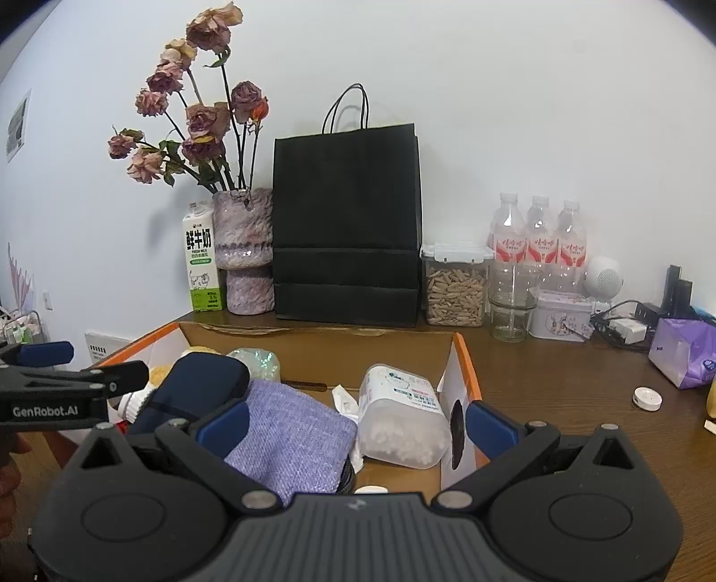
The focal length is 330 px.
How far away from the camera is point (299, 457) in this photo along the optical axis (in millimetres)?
191

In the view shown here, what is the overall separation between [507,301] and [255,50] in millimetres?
746

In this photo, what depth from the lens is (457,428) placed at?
227mm

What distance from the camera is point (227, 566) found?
37 mm

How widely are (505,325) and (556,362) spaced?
0.110 m

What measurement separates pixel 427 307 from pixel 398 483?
359 millimetres

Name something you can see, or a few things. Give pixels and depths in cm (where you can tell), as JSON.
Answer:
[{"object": "white cap", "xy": [647, 397]}, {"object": "box", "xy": [466, 358], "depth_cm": 25.7}]

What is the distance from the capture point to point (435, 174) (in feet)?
1.829

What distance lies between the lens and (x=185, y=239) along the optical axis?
2.009 ft

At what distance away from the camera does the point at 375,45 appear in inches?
19.15

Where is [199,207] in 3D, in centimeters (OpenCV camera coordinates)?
(-33.6, -24.4, 61.3)

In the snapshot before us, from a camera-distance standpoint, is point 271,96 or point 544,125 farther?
point 271,96

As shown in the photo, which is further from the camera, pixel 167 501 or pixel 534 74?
pixel 534 74

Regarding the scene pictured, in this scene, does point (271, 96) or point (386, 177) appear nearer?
point (386, 177)

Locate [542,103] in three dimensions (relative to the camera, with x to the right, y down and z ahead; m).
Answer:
(0.343, -0.411, 0.451)

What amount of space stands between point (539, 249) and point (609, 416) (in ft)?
1.092

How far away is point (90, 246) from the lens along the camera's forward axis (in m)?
0.853

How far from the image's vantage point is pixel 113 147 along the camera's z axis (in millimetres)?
470
